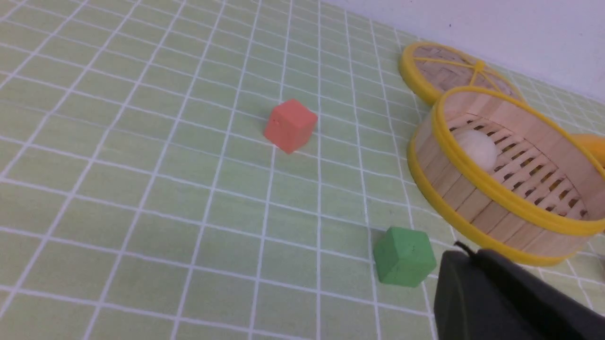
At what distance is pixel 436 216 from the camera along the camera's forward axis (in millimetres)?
437

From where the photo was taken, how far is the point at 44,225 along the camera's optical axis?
0.944ft

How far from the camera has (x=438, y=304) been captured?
0.114 metres

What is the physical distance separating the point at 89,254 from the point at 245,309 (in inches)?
4.31

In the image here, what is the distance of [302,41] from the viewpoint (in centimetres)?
61.0

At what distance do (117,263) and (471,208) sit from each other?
31.6cm

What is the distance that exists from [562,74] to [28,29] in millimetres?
896

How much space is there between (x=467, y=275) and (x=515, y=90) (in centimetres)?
70.6

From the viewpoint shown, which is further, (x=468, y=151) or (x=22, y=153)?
(x=468, y=151)

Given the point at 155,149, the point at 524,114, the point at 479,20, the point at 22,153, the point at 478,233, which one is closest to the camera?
the point at 22,153

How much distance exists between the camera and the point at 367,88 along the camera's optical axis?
0.579 metres

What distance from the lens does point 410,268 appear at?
0.339 meters

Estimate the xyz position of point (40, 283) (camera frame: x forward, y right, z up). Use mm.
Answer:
(261, -161, -66)

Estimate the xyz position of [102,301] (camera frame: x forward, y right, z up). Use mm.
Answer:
(266, -125, -78)

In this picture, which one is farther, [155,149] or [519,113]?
[519,113]

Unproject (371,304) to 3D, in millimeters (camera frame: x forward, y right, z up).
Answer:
(333, 52, -101)

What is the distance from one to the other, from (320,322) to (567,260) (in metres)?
0.320

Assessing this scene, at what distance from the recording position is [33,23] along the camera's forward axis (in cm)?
43.4

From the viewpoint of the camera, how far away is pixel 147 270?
290 millimetres

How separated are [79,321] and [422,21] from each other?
71.9cm

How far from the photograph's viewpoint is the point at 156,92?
1.391 ft

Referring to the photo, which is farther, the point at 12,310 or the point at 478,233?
the point at 478,233

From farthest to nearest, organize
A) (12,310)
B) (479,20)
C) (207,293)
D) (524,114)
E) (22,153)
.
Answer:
(479,20)
(524,114)
(22,153)
(207,293)
(12,310)
